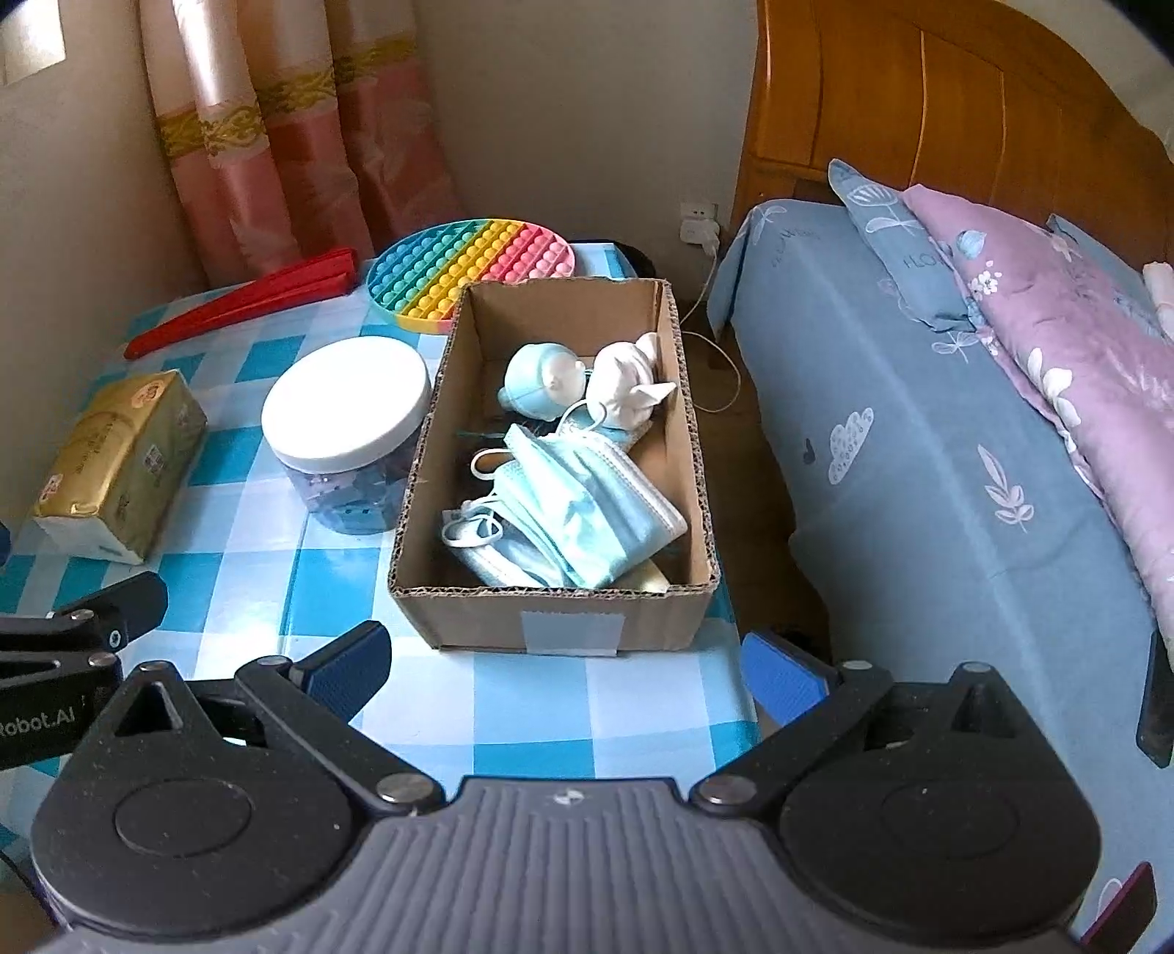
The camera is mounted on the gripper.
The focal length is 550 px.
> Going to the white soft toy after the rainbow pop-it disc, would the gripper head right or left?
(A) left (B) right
B
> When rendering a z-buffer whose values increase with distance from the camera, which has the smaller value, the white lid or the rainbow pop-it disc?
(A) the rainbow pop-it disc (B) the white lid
B
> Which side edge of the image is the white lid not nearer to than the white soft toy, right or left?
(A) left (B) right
B
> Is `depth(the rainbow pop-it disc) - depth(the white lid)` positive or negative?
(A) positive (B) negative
A
